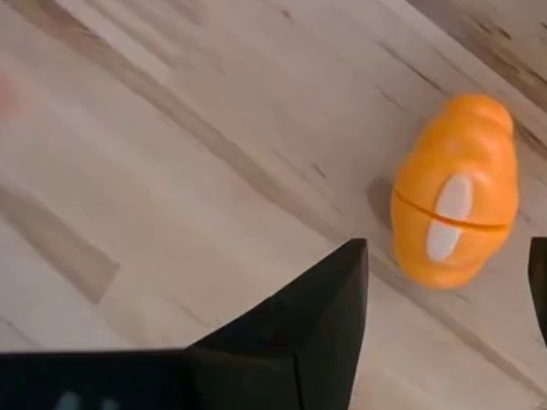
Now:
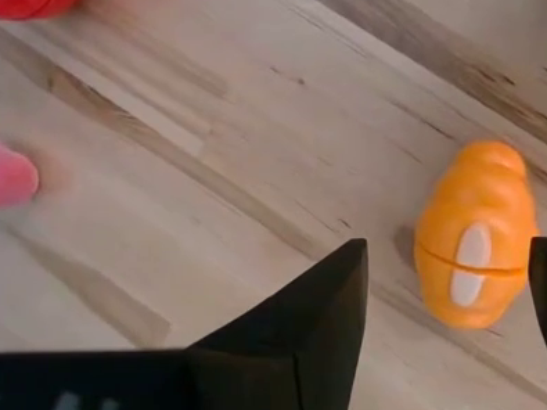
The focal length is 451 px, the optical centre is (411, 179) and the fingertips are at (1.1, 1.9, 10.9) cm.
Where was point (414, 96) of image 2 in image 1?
[405, 40]
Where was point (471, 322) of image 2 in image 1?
[441, 279]
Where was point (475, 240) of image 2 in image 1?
[457, 193]
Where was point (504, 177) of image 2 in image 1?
[492, 132]
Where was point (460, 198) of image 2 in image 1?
[444, 149]
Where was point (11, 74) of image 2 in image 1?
out of view
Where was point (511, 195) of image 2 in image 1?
[497, 151]
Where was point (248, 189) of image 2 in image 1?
[217, 124]
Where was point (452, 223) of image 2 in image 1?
[433, 174]
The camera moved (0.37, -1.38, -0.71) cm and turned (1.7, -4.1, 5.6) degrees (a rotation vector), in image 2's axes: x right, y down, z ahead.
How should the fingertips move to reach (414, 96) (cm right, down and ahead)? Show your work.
Same point in image 1: (405, 40)
Lens distortion: small
With the camera's turn undone = (405, 40) rotated by (-1.7, 4.1, -5.6) degrees = (424, 54)
Disparity in y = 54 − 96 = -42 px
Pixels from centre = 54 − 179 = -125 px
Depth = (focal length × move down − pixels from centre × move ahead) ÷ disparity = (451 × (-1.38) − (-125) × (-0.71)) ÷ (-42) = (-622.38 − 88.75) ÷ (-42) = -711.13 ÷ (-42) = 16.9 cm
Right of the camera = (x − centre x) × depth ÷ focal length = (414 − 411) × 16.9 ÷ 451 = 0.1 cm
Down from the camera = (y − centre y) × depth ÷ focal length = (96 − 179) × 16.9 ÷ 451 = -3.1 cm
From the fingertips = (right, down, depth) − fingertips = (0.1, -3.1, 16.9) − (1.1, 1.9, 10.9) = (-1.0, -5.0, 6.0) cm
Would closing now pinch that exact spot? no
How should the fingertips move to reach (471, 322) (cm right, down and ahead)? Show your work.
Same point in image 1: (441, 279)
Lens distortion: small
With the camera's turn undone = (441, 279) rotated by (-1.7, 4.1, -5.6) degrees = (484, 289)
Disparity in y = 289 − 322 = -33 px
Pixels from centre = 289 − 179 = 110 px
Depth = (focal length × move down − pixels from centre × move ahead) ÷ disparity = (451 × (-1.38) − 110 × (-0.71)) ÷ (-33) = (-622.38 − (-78.1)) ÷ (-33) = -544.28 ÷ (-33) = 16.5 cm
Right of the camera = (x − centre x) × depth ÷ focal length = (471 − 411) × 16.5 ÷ 451 = 2.2 cm
Down from the camera = (y − centre y) × depth ÷ focal length = (322 − 179) × 16.5 ÷ 451 = 5.2 cm
From the fingertips = (right, down, depth) − fingertips = (2.2, 5.2, 16.5) − (1.1, 1.9, 10.9) = (1.1, 3.3, 5.6) cm
Would closing now pinch that exact spot? no
